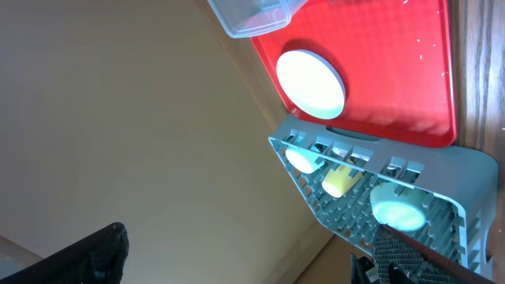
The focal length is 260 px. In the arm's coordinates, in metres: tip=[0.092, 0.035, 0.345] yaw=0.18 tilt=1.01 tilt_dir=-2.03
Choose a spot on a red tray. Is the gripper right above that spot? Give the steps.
Red tray: pixel (379, 38)
Spot straight below the gripper: above the picture
Error right in the picture ≈ -0.059 m
Error up in the picture ≈ -0.201 m
Picture right, in the arm's axes = (cos(yaw), sin(yaw)) = (cos(0.18), sin(0.18)) = (0.984, 0.179)
Picture up, in the arm's axes = (-sin(yaw), cos(yaw)) = (-0.179, 0.984)
Move = error right · picture right + error up · picture up = -0.059 · (0.984, 0.179) + (-0.201) · (-0.179, 0.984) = (-0.022, -0.208) m
Goal = tip + move = (0.092, 0.035) + (-0.022, -0.208) = (0.070, -0.173) m
Distance to move = √((-0.022)² + (-0.208)²) = 0.209 m
Lined up (within 0.02 m)? 0.209 ≥ 0.02, so no
